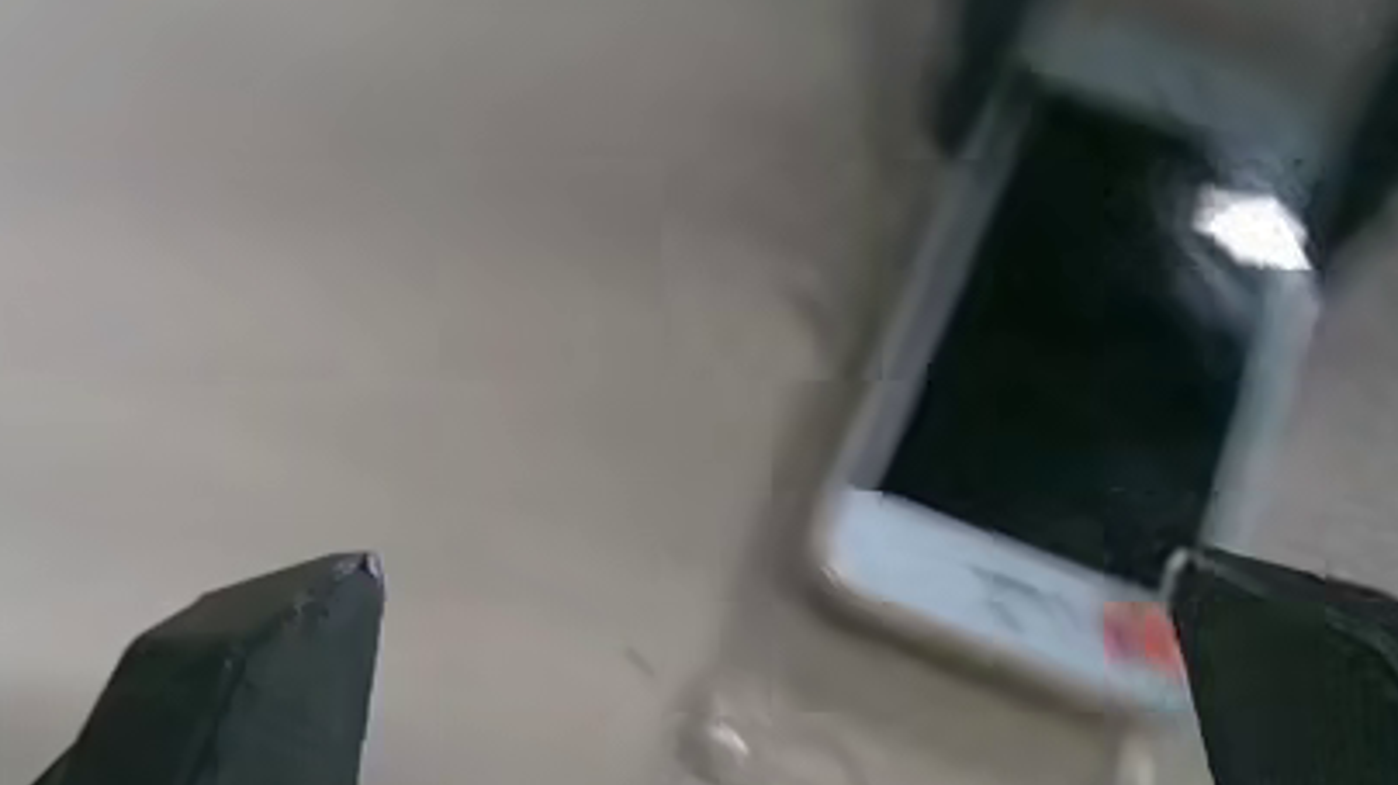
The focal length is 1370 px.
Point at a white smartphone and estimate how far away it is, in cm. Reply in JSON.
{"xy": [1102, 323], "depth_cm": 21.9}
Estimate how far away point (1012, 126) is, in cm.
23.6
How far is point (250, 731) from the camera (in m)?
0.074
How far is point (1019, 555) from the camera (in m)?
0.201
